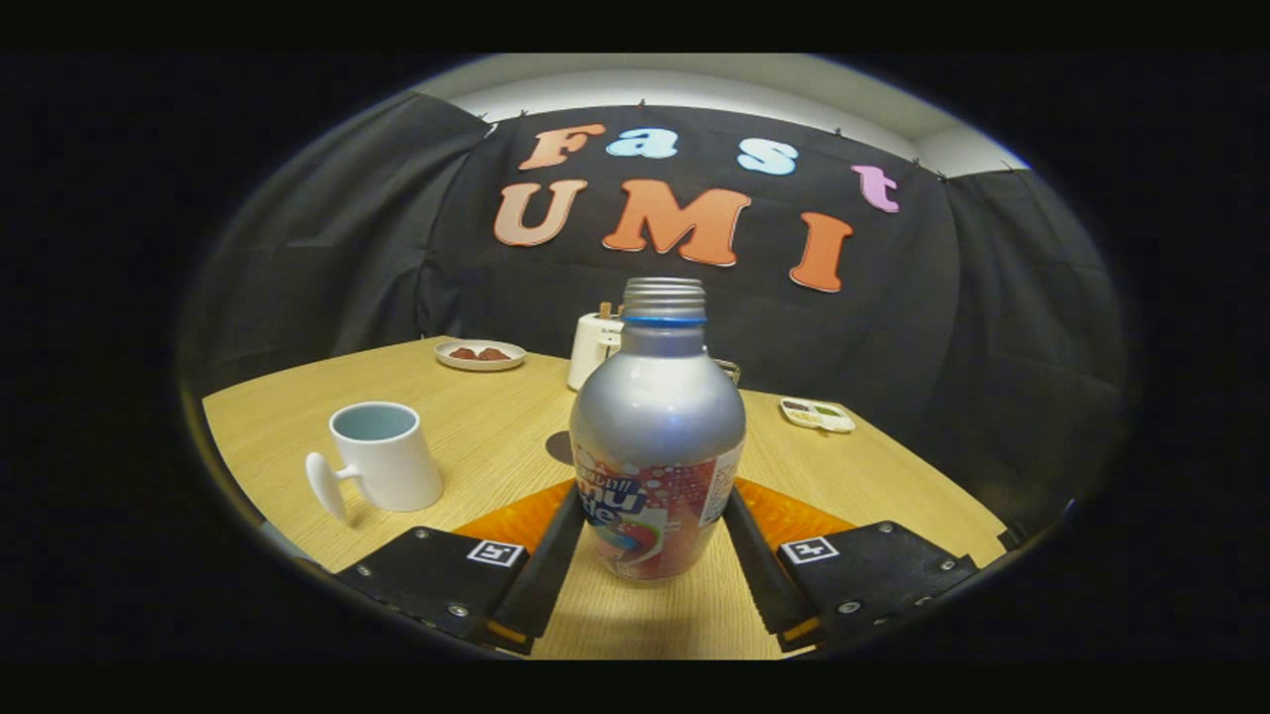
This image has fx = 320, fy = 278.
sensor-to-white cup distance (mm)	157
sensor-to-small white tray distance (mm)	613
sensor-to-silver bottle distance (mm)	96
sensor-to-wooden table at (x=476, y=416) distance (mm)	403
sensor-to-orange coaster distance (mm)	97
